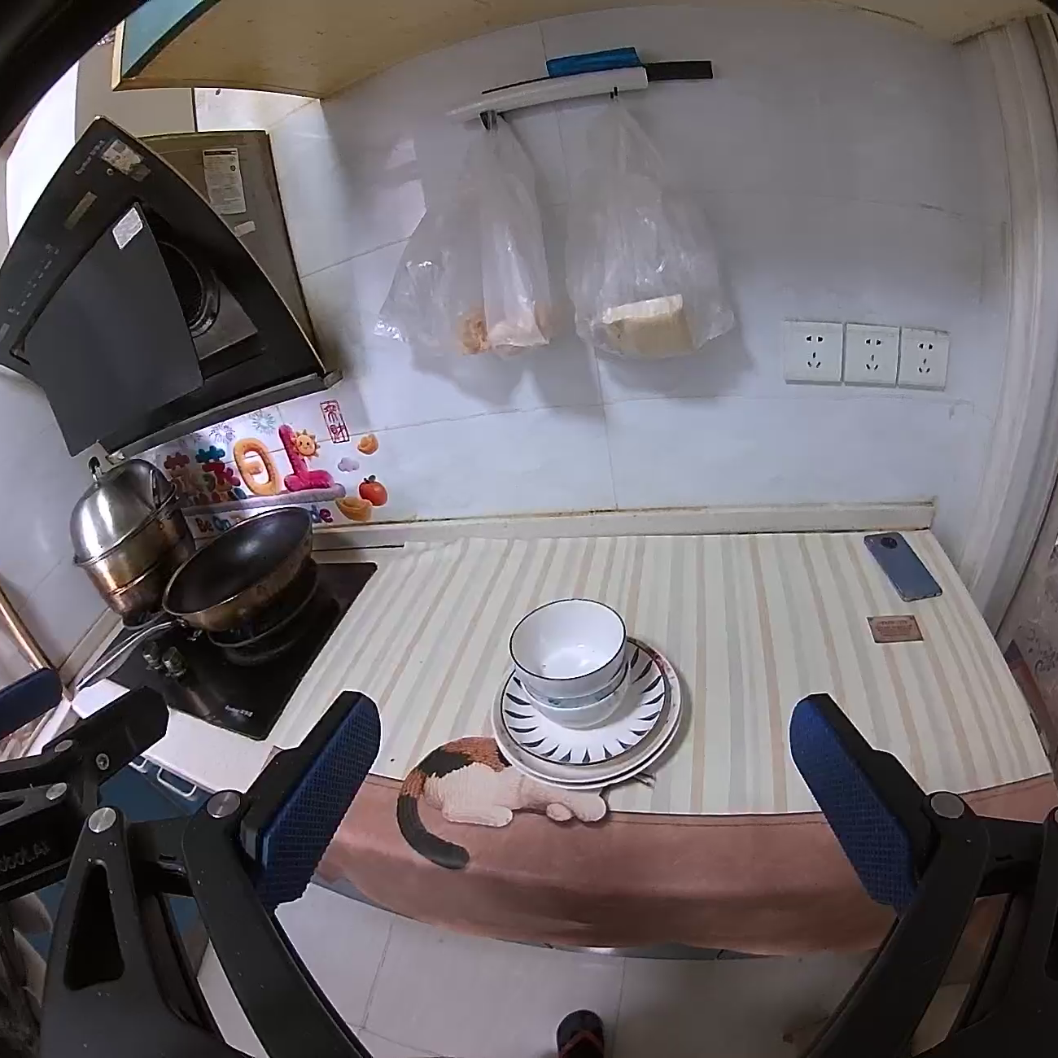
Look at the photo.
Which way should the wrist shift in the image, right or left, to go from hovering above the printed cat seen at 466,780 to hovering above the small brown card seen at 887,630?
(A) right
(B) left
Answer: (A) right
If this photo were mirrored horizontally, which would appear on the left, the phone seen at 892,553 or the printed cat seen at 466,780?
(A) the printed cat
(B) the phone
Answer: (B) the phone
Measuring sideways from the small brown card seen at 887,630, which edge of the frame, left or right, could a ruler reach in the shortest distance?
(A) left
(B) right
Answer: (B) right
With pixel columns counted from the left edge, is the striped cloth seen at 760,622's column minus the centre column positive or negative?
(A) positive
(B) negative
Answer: (A) positive
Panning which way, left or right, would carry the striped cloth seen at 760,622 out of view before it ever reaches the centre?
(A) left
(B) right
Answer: (A) left
